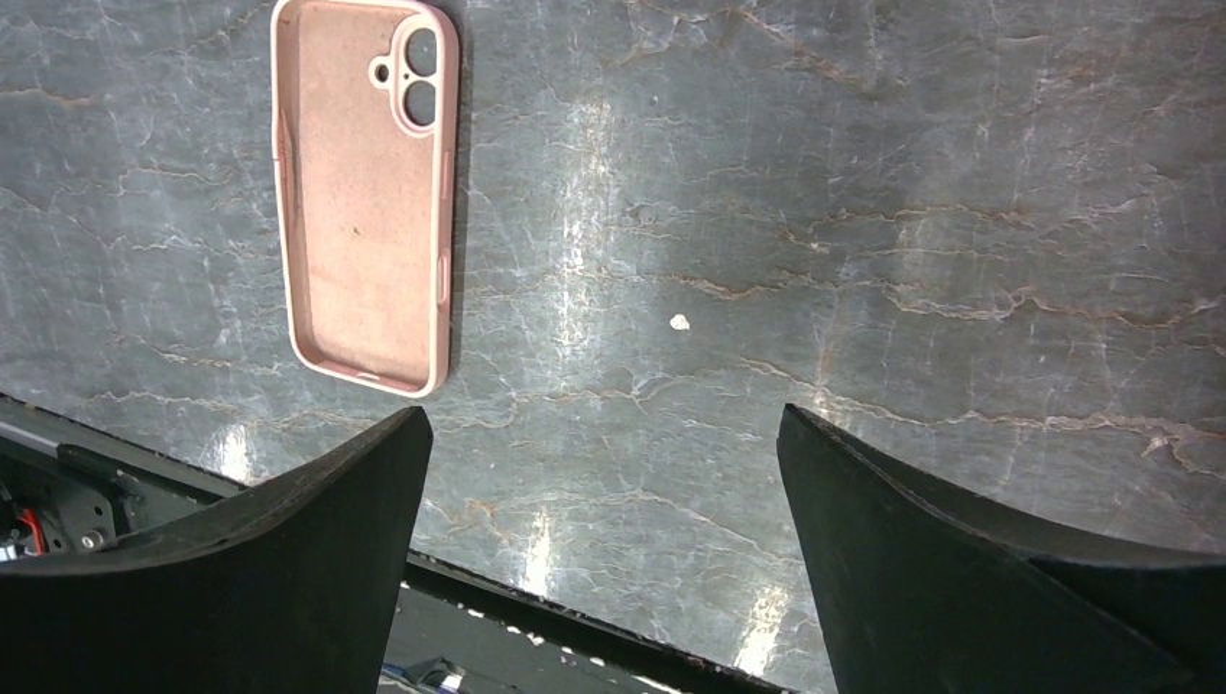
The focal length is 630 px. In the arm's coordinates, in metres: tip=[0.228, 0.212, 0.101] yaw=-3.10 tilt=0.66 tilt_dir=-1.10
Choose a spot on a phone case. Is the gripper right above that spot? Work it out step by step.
Phone case: at (359, 159)
Spot straight below the gripper: (679, 326)
Gap right in the picture ≈ -0.130 m
Gap up in the picture ≈ 0.061 m
Picture right, in the arm's axes = (cos(yaw), sin(yaw)) = (cos(-3.10), sin(-3.10)) = (-0.999, -0.042)
Picture up, in the arm's axes = (-sin(yaw), cos(yaw)) = (0.042, -0.999)
Move = gap right × picture right + gap up × picture up = -0.130 × (-0.999, -0.042) + 0.061 × (0.042, -0.999) = (0.132, -0.055) m
Target = tip + move = (0.228, 0.212) + (0.132, -0.055) = (0.360, 0.157) m
Distance to move = √(0.132² + (-0.055)²) = 0.143 m
Lined up (within 0.02 m)? 0.143 ≥ 0.02, so no
